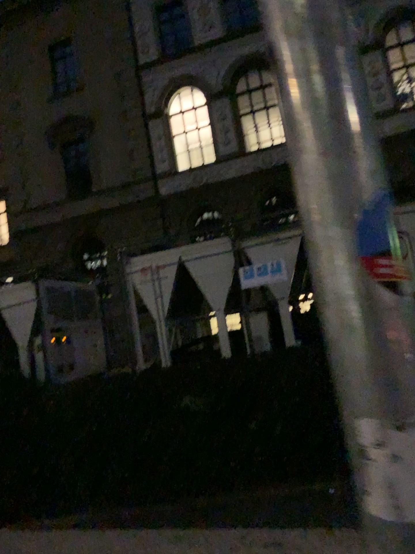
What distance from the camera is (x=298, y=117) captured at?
0.38 m

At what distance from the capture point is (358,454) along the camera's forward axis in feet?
1.17

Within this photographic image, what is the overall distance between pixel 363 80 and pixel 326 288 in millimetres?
173

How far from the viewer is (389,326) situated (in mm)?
345

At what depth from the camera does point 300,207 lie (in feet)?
1.31

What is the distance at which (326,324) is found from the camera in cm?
38

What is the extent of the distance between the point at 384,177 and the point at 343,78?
0.09 m

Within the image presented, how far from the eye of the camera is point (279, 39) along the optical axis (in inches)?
15.9

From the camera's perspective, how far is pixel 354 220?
0.36 meters

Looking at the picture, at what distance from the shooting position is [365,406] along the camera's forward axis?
1.15ft

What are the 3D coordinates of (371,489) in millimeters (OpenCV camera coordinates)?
(126, 166, 352)

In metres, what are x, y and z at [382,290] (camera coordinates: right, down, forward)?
(0.13, 0.01, 0.35)

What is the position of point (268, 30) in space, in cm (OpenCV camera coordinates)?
(6, -23, 43)

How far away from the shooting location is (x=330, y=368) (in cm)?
39
